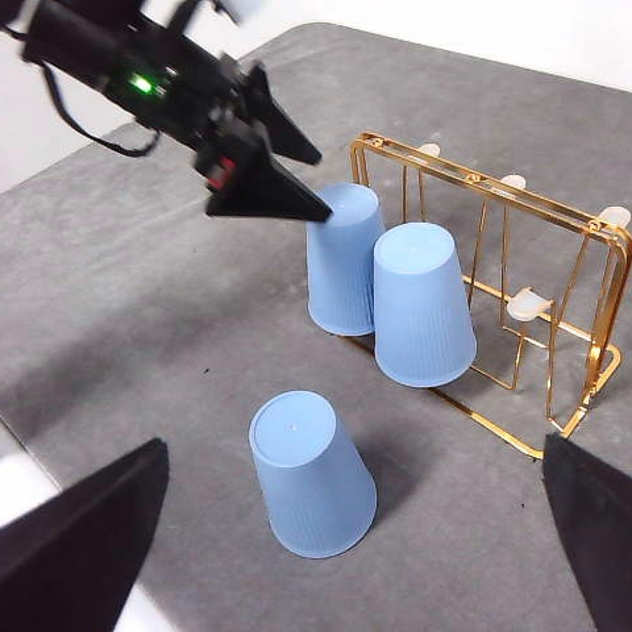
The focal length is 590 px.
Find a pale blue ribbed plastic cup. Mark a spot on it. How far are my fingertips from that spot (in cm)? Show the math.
Where the fingertips would meet: pixel (360, 456), depth ≈ 12.3 cm
Pale blue ribbed plastic cup: pixel (316, 483), depth ≈ 36.6 cm
Forward = object depth − fingertip depth = 36.6 − 12.3 = 24.3 cm
Right of the fingertips ≈ -2.5 cm
Down from the fingertips ≈ 7.5 cm
Distance = √(forward² + right² + down²) = √(24.3² + (-2.5)² + 7.5²) = 25.6 cm
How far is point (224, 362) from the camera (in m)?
0.560
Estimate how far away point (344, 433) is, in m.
0.385
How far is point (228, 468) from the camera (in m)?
0.484
